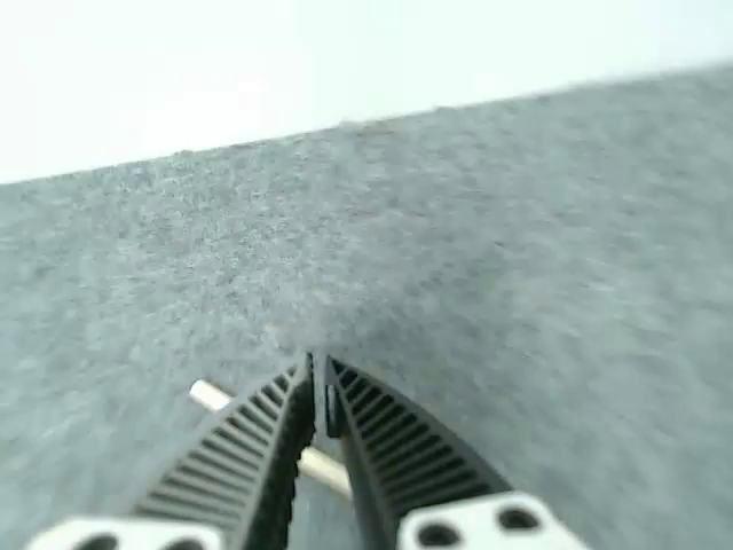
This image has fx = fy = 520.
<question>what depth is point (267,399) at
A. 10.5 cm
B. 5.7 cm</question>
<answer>A</answer>
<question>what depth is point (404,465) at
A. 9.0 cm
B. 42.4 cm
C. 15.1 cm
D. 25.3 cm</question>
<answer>A</answer>
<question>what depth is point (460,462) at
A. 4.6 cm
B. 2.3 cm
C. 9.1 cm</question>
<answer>C</answer>
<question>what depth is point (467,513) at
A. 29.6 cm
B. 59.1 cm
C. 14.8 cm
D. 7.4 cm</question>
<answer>D</answer>
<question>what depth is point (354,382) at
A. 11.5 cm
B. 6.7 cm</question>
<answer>A</answer>
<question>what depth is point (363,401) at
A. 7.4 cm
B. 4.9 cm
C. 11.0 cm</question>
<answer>C</answer>
